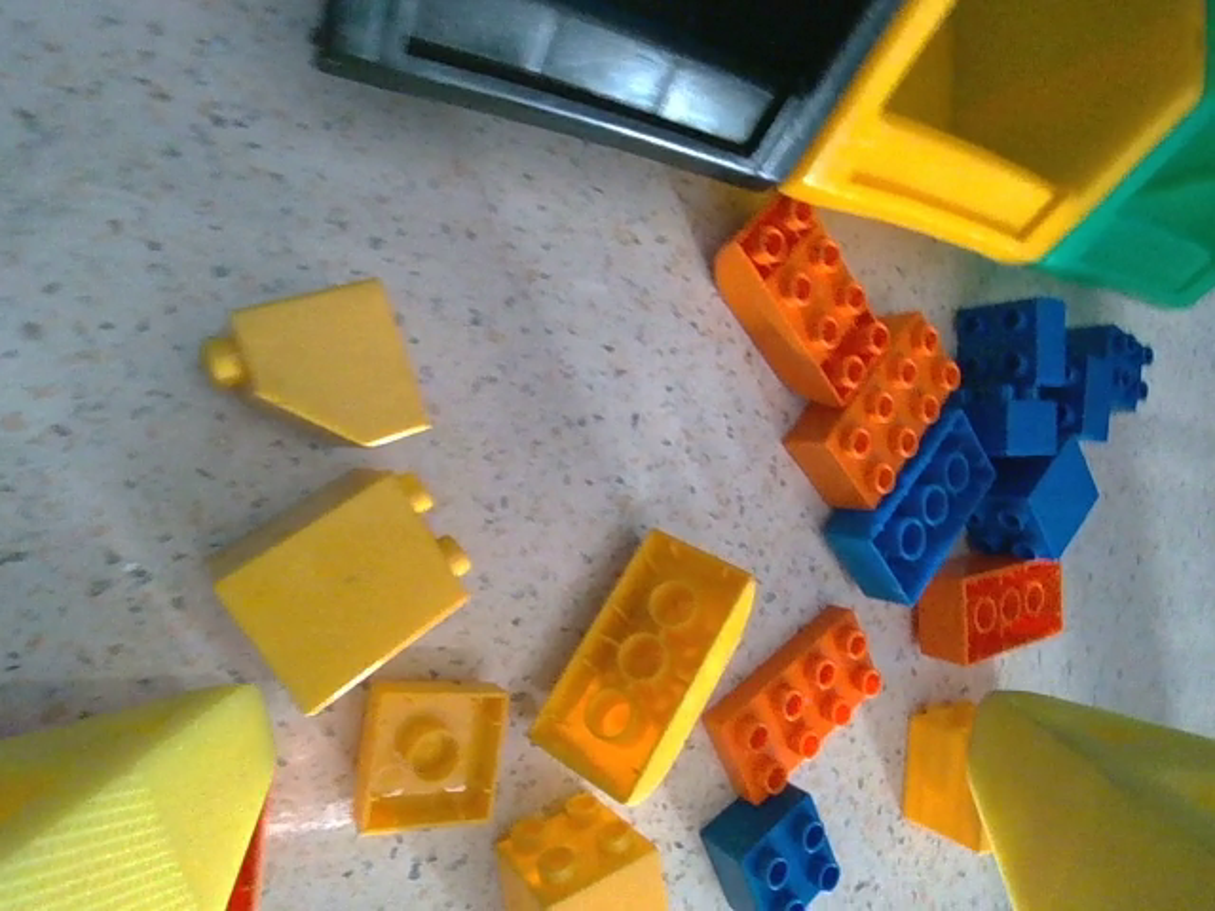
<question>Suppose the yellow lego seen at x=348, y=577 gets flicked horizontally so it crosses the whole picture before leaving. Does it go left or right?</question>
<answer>right</answer>
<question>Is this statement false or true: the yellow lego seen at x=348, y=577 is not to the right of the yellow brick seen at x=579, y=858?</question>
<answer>true</answer>
